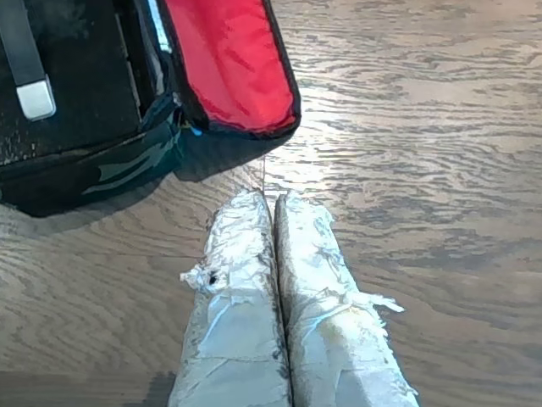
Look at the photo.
Input: At which pixel can you see the bag, and how far away, in cm?
Output: (85, 170), 45.8 centimetres
Input: Distance from camera to the point at (147, 351): does it exceed 30 centimetres?
Output: yes
